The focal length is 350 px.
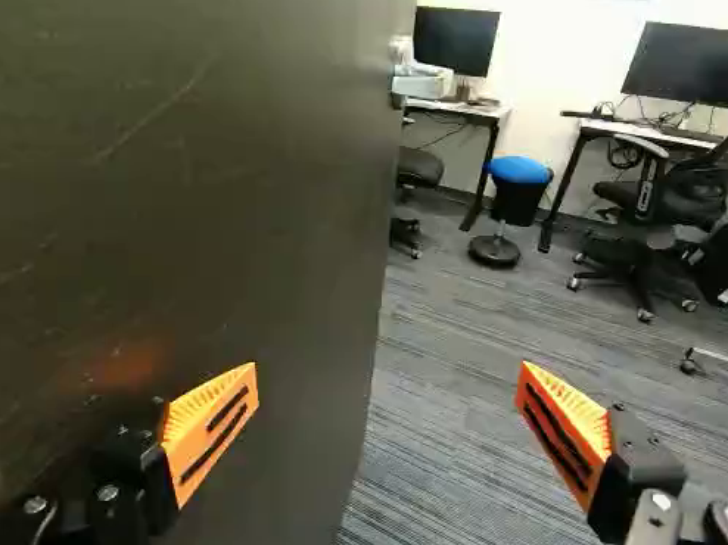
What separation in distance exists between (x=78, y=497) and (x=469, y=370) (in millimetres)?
1394

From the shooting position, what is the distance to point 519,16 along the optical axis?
2345mm

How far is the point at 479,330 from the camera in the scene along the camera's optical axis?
62.14 inches

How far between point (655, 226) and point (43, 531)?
91.33 inches

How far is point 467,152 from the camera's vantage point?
2842mm

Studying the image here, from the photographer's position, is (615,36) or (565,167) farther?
(565,167)

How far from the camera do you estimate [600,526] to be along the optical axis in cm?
10.7

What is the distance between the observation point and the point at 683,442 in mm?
1117

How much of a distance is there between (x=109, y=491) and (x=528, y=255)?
8.001 feet

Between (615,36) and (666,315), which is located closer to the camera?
(666,315)

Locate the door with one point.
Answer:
(158, 189)

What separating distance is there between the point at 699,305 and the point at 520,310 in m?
1.094

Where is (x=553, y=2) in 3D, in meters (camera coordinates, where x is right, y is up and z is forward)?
(1.198, 1.706, 2.238)

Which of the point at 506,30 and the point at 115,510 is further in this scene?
the point at 506,30

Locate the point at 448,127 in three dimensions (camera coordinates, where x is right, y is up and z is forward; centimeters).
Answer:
(67.7, 115.1, 282.5)

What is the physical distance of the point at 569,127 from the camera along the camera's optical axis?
8.062 feet

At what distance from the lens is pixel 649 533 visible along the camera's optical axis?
0.279ft

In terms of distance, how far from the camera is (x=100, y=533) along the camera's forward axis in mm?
91
